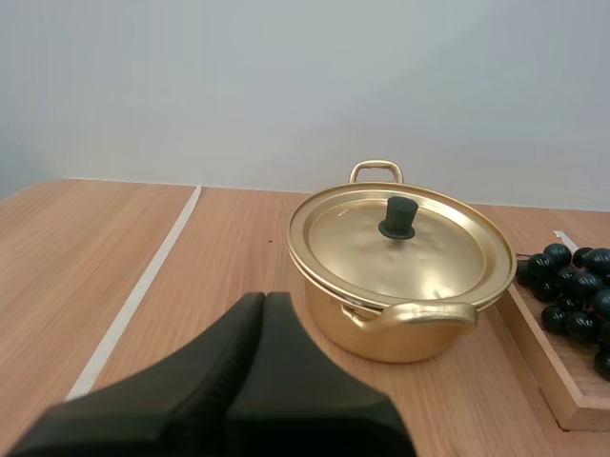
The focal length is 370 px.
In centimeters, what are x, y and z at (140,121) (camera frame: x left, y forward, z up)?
(21.2, 45.5, 13.2)

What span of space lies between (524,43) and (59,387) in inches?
20.72

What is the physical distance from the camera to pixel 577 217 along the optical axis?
1.605 ft

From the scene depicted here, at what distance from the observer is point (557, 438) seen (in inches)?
9.25

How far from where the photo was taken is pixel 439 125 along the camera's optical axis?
451 millimetres

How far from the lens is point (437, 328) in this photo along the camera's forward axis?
24.3 cm

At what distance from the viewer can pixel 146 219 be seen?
42.6 centimetres

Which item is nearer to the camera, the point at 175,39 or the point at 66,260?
the point at 66,260

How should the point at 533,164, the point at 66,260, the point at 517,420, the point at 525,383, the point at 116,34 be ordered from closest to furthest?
the point at 517,420 < the point at 525,383 < the point at 66,260 < the point at 116,34 < the point at 533,164

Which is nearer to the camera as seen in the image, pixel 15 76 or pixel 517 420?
pixel 517 420

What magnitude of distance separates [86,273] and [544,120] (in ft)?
1.74

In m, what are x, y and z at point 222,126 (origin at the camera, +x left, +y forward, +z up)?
(0.110, 0.457, 0.126)

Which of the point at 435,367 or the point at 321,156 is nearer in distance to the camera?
the point at 435,367

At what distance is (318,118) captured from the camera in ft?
1.48

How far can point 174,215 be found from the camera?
43.6 cm

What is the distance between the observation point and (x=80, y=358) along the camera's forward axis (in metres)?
0.26

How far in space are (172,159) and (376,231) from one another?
12.51 inches

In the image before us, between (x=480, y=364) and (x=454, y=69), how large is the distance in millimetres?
315

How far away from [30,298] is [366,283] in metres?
0.28

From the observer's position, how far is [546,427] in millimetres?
240

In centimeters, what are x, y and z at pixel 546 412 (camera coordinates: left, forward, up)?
(-16.0, 25.0, -12.6)

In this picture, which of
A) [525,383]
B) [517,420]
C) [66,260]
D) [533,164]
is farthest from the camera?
[533,164]

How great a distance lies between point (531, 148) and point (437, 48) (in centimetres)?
17.8
